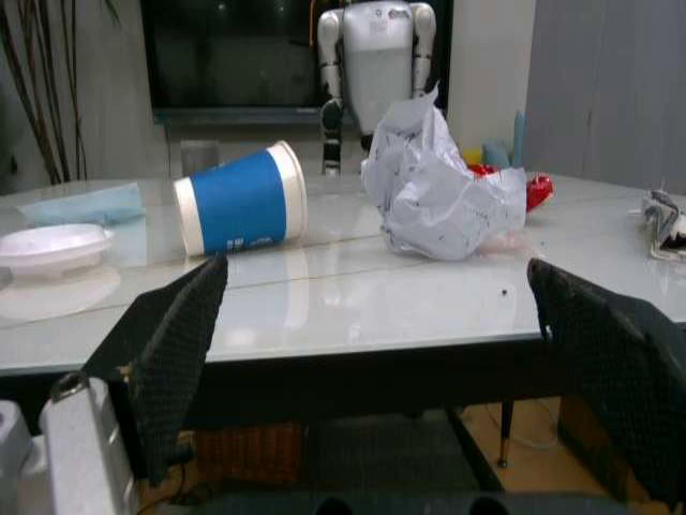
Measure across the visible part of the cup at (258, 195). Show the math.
Physical span ≈ 11.9 cm
Edge pixels: (180, 209), (304, 187)
Span in the image = √((304 − 180)² + (209 − 187)²) = 126 px
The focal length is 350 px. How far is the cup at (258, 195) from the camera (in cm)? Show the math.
Distance from the camera = focal length × physical span ÷ span in the image = 350 × 11.9 ÷ 126 = 33.1 cm
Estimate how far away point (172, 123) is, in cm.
224.1
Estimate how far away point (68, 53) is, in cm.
216.1
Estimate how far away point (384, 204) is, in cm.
35.7
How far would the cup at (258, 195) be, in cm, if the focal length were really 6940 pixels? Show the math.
Distance from the camera = focal length × physical span ÷ span in the image = 6940 × 11.9 ÷ 126 = 655.4 cm
